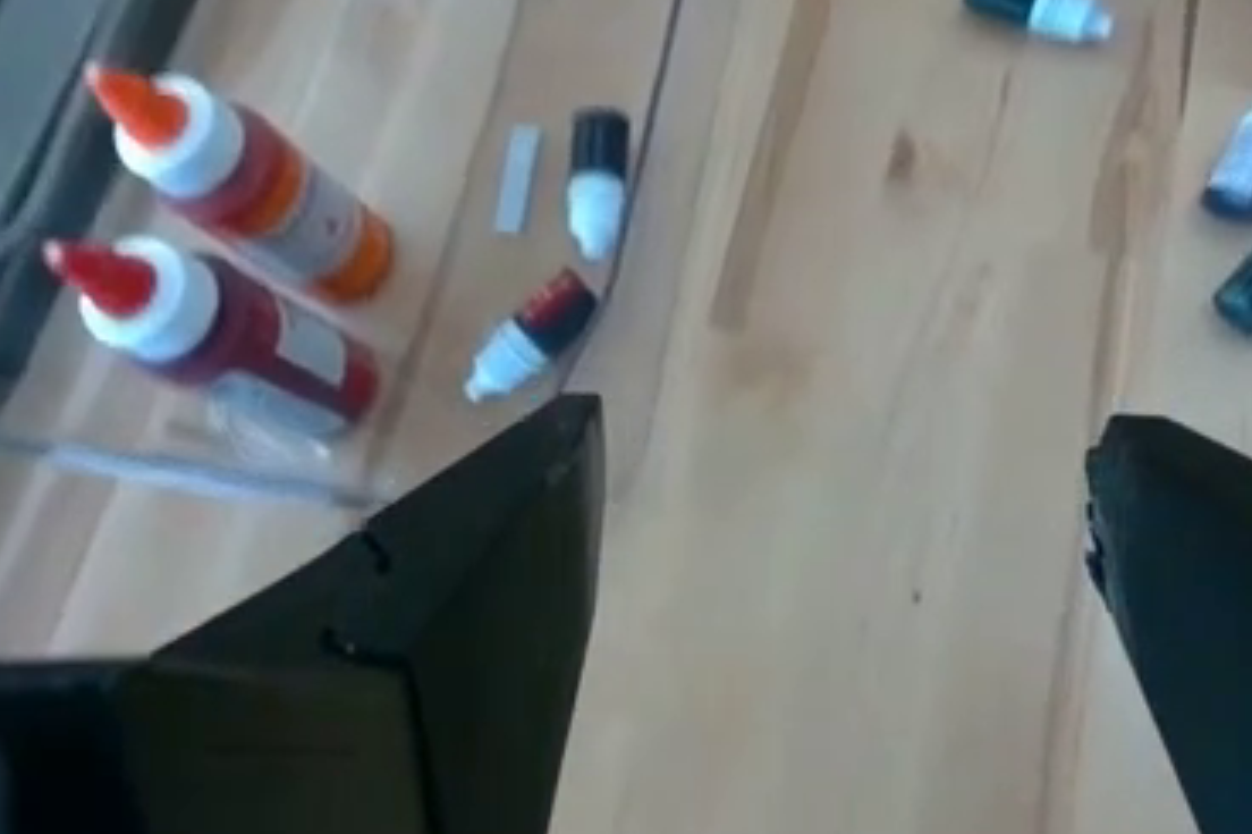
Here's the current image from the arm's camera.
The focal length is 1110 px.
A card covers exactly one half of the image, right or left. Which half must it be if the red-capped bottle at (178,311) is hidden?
left
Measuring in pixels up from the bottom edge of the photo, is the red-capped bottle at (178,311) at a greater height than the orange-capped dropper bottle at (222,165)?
no
